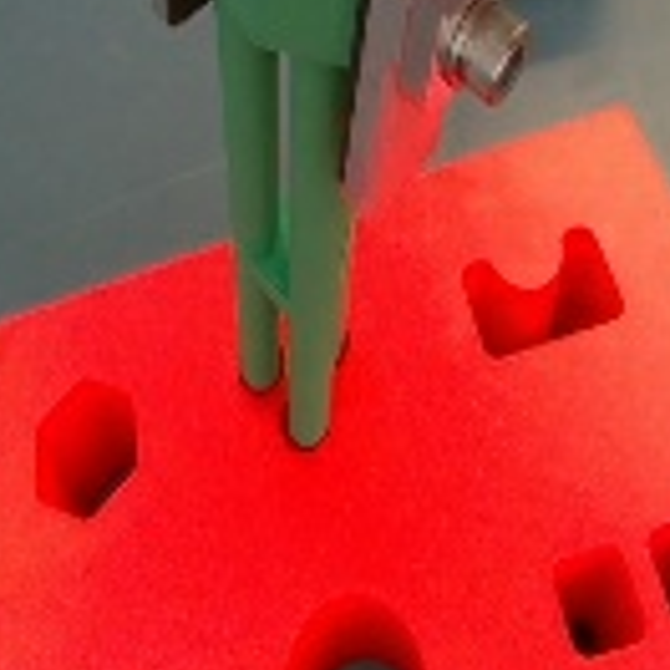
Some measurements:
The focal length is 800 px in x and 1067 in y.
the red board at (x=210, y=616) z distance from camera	0.218 meters
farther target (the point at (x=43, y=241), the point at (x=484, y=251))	the point at (x=43, y=241)
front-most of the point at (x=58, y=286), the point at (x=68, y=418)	the point at (x=68, y=418)
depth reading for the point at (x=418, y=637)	0.212 meters
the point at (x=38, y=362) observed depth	0.254 meters
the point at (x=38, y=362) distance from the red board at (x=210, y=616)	0.088 meters
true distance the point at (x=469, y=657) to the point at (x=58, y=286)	0.204 meters
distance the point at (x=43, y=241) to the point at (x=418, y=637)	0.213 meters
